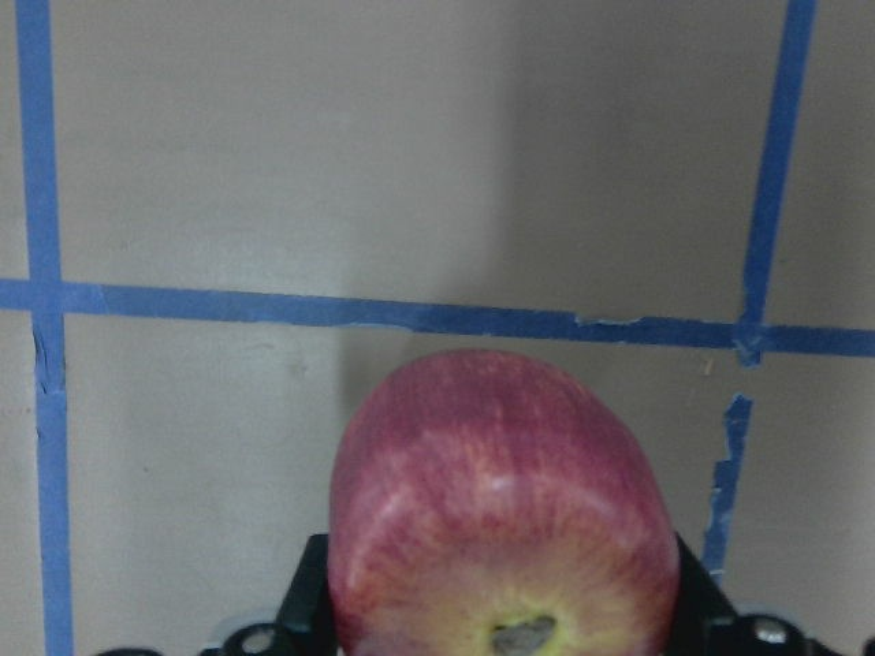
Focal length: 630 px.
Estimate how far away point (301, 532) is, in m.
0.228
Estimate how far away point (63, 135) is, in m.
0.197
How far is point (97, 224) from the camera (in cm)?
20.3
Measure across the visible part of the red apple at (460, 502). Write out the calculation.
True size ≈ 6.8 cm
Edges: (331, 502), (662, 502)
Size in the image = 662 - 331 = 331 px
